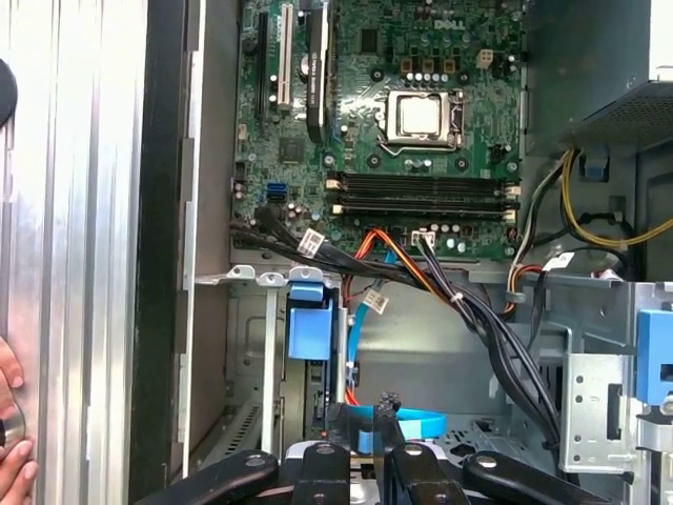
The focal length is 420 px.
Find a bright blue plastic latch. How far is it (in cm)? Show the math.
Pixel: (655, 323)
Opposite edges: (654, 310), (654, 404)
Apparent size = 404 - 310 = 94 px
Real size ≈ 4.6 cm
Depth = focal length · real size / apparent size = 420 · 4.6 / 94 = 20.6 cm
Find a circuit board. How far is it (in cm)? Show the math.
Pixel: (428, 62)
Opposite edges: (238, 122), (518, 130)
Apparent size = √((518 - 238)² + (130 - 122)²) = 280 px
Real size ≈ 24.2 cm
Depth = focal length · real size / apparent size = 420 · 24.2 / 280 = 36.3 cm
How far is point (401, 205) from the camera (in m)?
0.347
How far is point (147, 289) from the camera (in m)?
0.199
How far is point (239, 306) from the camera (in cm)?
37.0
